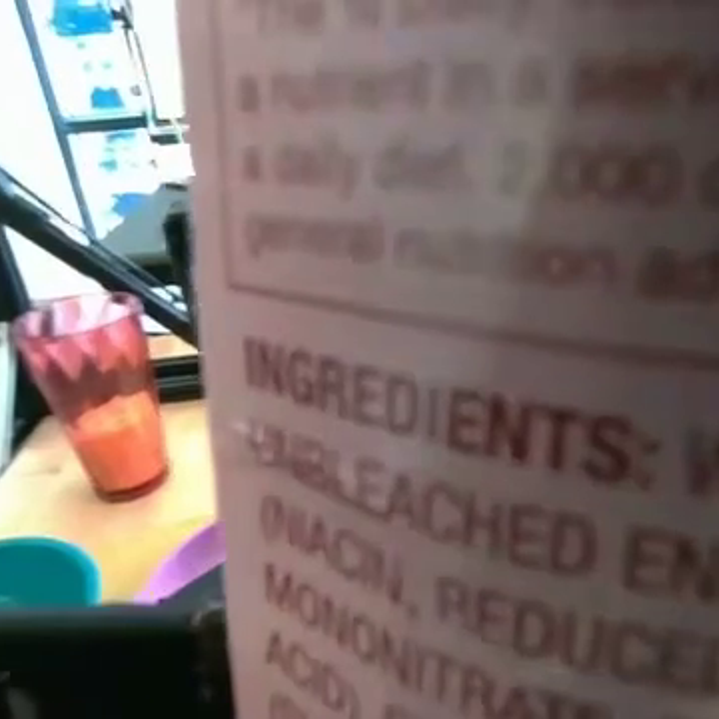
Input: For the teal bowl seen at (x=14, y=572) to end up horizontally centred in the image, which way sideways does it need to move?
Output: right
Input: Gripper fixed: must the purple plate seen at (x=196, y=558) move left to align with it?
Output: no
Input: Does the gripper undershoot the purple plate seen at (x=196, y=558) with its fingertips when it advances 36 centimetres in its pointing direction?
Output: no
